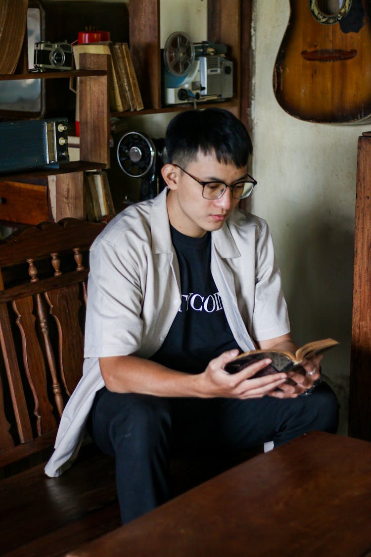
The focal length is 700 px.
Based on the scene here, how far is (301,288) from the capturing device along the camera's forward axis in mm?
3160

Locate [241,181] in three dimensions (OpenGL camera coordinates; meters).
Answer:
(0.15, 0.27, -1.92)

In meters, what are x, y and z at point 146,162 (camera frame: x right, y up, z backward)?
(-0.16, 0.48, -2.93)

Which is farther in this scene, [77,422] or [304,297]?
[304,297]

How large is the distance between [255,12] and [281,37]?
0.61 ft

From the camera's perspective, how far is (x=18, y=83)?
337 centimetres

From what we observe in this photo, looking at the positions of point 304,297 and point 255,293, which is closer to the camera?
point 255,293

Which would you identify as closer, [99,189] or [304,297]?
[99,189]

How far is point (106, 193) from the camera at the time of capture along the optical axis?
255 cm

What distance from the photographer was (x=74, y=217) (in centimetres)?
246

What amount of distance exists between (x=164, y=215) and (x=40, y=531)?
91cm

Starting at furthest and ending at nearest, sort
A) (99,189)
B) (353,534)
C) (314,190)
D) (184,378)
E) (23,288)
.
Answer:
(314,190) → (99,189) → (23,288) → (184,378) → (353,534)

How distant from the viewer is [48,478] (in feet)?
6.53

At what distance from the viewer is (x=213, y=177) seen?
6.21 feet

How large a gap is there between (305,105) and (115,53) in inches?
30.3

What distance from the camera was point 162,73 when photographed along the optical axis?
9.62 feet

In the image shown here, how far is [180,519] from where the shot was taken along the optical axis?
130 centimetres

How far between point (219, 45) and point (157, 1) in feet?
1.27

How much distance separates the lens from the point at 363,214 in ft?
7.03

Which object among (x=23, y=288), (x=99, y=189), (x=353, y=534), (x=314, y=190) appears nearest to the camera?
(x=353, y=534)

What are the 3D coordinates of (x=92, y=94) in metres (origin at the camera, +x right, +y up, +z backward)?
(-0.33, 0.65, -2.48)

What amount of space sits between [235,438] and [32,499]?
1.96 feet

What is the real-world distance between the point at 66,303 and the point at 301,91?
130cm
